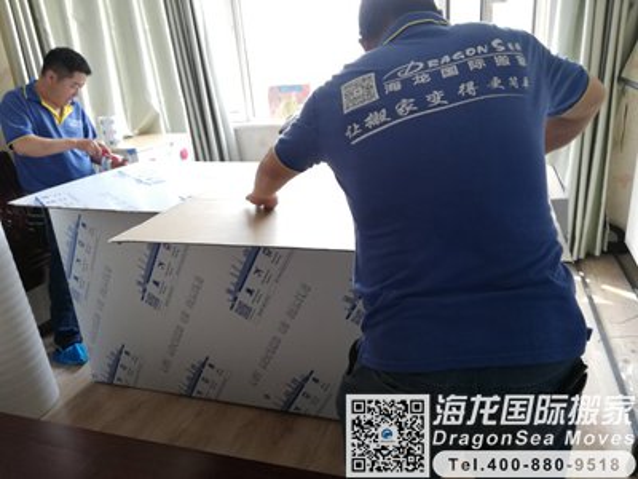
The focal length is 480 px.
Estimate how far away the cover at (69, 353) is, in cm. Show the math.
Edge pixels: (52, 361), (87, 351)
Physical span: about 20.0 cm
Apparent span = sqrt((87 - 52)^2 + (361 - 351)^2) = 36 px
Distance = focal length * physical span / apparent span = 480 * 20.0 / 36 = 266.7 cm
